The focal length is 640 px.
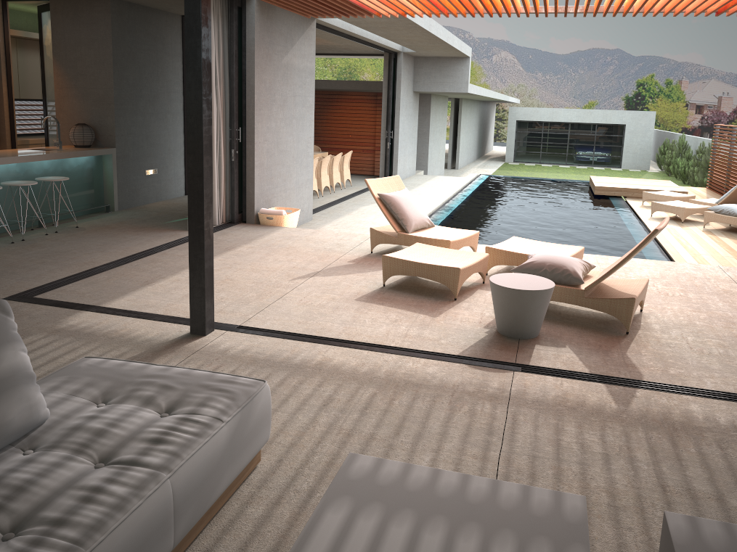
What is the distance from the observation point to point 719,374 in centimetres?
421

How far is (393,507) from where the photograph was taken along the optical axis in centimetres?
230

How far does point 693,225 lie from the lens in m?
11.5

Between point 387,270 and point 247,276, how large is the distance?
1.35 metres

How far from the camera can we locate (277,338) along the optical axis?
4.51 metres

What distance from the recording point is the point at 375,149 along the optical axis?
68.7ft

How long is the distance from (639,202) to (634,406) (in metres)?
11.7

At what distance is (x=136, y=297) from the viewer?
17.6 ft

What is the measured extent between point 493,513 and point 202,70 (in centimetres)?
315

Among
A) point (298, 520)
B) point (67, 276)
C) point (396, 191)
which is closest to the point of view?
point (298, 520)

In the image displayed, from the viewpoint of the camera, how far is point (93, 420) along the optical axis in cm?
249

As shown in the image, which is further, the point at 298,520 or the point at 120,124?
the point at 120,124

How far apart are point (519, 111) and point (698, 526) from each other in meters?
31.1

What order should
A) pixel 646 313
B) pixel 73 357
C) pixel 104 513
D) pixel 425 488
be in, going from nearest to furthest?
pixel 104 513, pixel 425 488, pixel 73 357, pixel 646 313

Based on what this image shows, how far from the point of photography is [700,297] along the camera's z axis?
5946 millimetres

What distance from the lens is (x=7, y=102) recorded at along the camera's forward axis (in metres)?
9.39

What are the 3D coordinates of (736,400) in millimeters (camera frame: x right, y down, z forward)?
(2139, 721, 3803)

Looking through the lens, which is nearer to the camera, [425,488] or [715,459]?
[425,488]

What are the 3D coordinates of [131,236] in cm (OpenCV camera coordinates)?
(-280, -47, 758)

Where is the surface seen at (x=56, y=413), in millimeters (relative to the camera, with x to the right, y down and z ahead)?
(-1222, 534, 2565)

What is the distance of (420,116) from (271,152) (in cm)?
1191

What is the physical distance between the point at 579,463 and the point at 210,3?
345 cm

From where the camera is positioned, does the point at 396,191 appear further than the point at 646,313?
Yes
